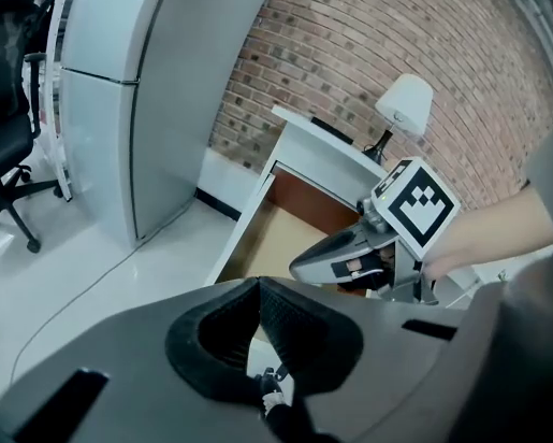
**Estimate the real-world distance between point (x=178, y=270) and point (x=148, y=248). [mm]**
about 182 mm

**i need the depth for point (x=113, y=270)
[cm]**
about 48.1 cm

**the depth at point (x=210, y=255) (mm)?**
about 809 mm

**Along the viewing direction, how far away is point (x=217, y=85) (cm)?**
about 52.0 cm

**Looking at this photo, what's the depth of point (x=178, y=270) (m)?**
about 0.668 m

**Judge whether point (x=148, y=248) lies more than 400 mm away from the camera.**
yes

